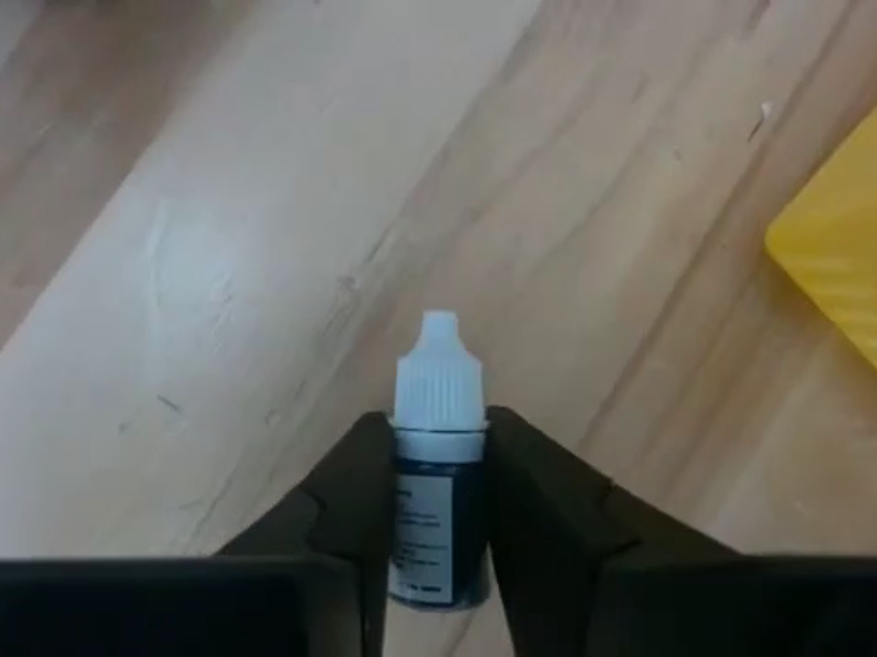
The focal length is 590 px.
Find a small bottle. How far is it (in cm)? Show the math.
Pixel: (441, 418)
Edges: (439, 311), (439, 608)
Span in the image = 608 - 311 = 297 px
Actual span ≈ 4.7 cm
Depth = focal length * actual span / span in the image = 590 * 4.7 / 297 = 9.3 cm
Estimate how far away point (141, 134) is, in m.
0.103
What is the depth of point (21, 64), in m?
0.101
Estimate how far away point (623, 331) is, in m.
0.115
